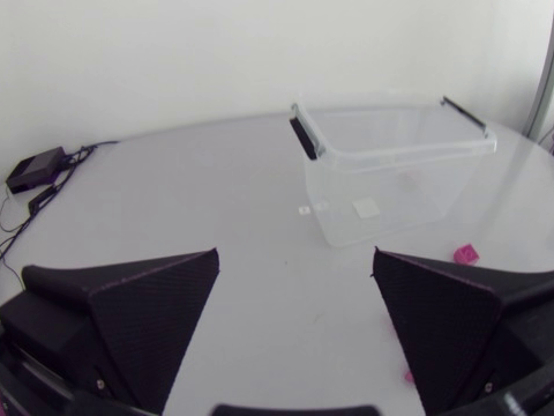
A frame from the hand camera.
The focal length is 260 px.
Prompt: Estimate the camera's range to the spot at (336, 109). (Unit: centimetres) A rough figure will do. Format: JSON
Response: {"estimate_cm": 73}

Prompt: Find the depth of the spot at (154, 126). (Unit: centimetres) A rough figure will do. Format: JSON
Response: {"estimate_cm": 67}

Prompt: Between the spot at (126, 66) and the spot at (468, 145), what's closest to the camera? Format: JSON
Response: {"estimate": "spot at (468, 145)"}

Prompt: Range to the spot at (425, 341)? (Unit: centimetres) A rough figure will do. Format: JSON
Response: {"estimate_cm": 6}

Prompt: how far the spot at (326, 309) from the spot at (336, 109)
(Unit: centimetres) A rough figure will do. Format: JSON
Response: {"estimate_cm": 60}

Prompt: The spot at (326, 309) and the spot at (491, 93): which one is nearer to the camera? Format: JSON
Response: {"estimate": "spot at (326, 309)"}

